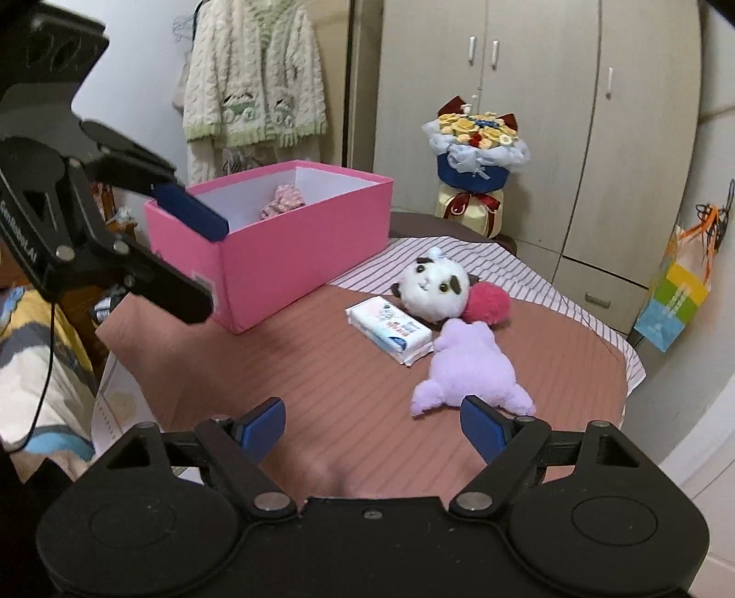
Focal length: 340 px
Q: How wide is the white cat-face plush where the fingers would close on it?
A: Around 2.8 inches, I'd say.
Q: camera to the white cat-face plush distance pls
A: 12.8 inches or so.
